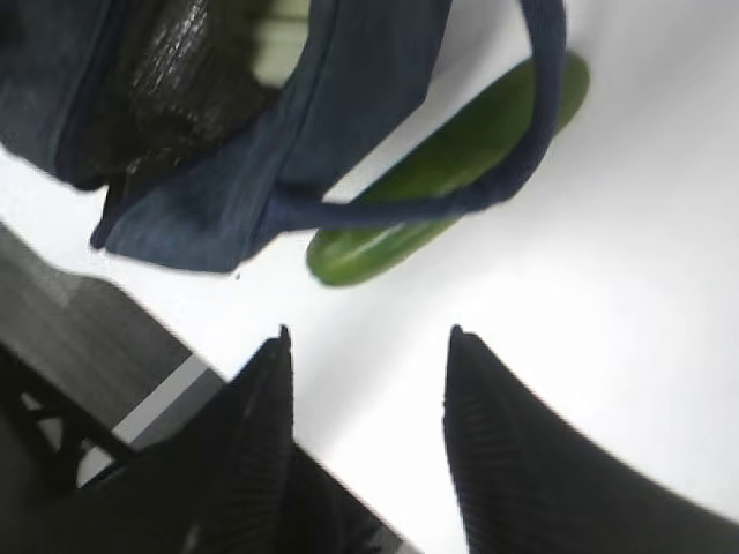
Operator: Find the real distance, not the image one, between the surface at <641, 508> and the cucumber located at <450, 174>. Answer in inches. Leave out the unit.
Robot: 8.8
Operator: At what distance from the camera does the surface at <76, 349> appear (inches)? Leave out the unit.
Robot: 53.9
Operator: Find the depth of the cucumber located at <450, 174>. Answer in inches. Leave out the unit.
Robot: 10.8
